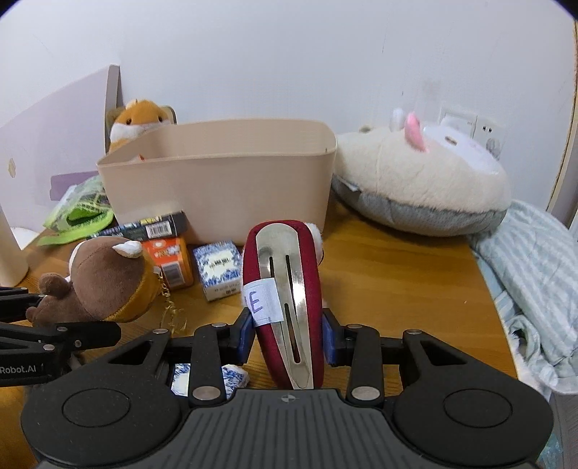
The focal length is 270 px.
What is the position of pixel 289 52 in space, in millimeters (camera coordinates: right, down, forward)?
(1, -378, 468)

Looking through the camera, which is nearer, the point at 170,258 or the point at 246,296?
the point at 246,296

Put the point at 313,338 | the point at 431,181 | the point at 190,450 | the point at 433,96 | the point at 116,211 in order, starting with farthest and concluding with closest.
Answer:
the point at 433,96
the point at 116,211
the point at 431,181
the point at 313,338
the point at 190,450

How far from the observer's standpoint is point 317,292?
0.131 meters

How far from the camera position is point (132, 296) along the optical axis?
15.1cm

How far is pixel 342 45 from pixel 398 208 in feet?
1.248

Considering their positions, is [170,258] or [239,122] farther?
[239,122]

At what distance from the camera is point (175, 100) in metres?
0.566

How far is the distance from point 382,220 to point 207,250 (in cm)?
21.2

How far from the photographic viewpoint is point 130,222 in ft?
0.977

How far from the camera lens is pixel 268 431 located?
43 millimetres

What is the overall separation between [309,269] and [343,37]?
0.516 metres

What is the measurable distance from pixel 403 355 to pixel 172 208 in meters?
0.269

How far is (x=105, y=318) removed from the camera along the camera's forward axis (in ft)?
0.461

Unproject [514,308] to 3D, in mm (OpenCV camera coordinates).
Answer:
(328, 100, 279)

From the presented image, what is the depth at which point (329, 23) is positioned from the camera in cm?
41.7

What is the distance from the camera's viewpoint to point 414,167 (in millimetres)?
273

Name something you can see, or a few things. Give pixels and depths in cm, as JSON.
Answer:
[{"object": "cream plush", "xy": [418, 184], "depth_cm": 27.0}, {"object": "blue-patterned packet", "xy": [233, 378], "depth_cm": 16.5}, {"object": "beige container", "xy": [216, 191], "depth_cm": 26.4}, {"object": "orange hamster plush", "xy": [138, 120], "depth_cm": 38.7}]
